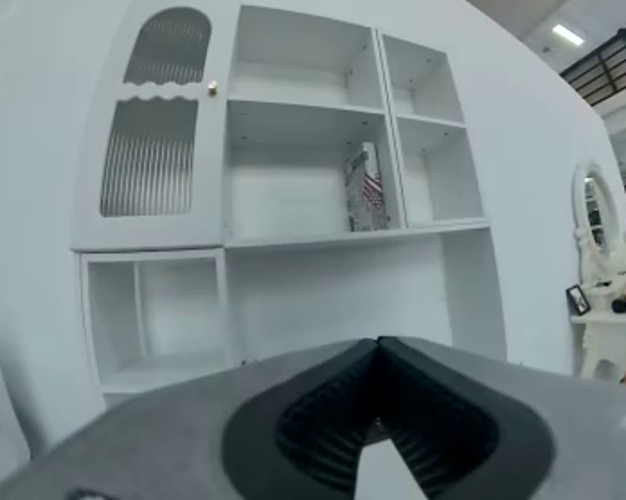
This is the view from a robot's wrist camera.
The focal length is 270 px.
Query: How far does point (322, 342) lie from the point of view of this shot?
Result: Point (322, 342) is at a depth of 82.3 centimeters.
Query: Q: distance between point (236, 103) and point (153, 213)?
Result: The Euclidean distance from point (236, 103) to point (153, 213) measures 28.9 centimeters.
Query: Tell me the distance from the viewpoint to point (484, 31).
Result: The camera sees point (484, 31) at a depth of 105.8 centimeters.
